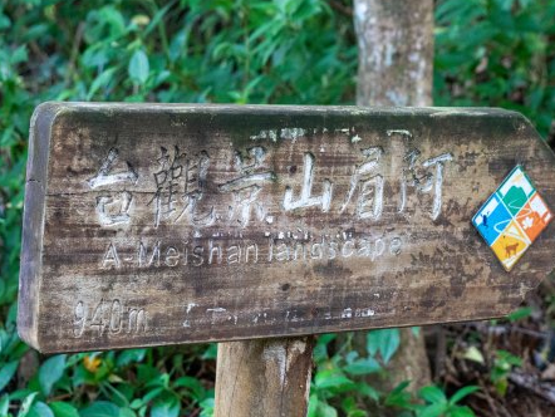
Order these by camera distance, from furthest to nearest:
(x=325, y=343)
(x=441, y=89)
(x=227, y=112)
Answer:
(x=441, y=89), (x=325, y=343), (x=227, y=112)

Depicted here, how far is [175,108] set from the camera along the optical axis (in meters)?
1.36

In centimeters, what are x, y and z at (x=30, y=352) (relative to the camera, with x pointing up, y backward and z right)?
(-40, -266, -69)

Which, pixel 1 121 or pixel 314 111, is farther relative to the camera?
pixel 1 121

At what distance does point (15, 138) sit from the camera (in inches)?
108

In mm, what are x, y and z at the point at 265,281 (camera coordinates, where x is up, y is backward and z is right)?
(-114, -1460, -18)

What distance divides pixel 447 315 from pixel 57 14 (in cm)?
271

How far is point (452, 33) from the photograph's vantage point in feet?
10.2

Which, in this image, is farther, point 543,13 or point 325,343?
point 543,13

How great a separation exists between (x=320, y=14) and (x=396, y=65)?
0.93 meters

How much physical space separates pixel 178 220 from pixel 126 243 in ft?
0.27

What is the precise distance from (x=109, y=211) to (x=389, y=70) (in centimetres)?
148

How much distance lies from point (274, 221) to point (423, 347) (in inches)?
55.9

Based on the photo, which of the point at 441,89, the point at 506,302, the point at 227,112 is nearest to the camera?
the point at 227,112

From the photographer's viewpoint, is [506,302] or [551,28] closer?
[506,302]

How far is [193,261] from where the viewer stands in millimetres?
1411

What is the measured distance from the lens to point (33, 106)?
109 inches

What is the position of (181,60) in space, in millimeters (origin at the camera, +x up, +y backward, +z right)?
(480, -3076, -312)

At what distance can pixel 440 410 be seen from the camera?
7.20 ft

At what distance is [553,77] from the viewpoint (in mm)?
3585

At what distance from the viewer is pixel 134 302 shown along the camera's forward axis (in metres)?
1.38

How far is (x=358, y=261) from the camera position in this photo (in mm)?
1526

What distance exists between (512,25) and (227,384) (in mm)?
1793
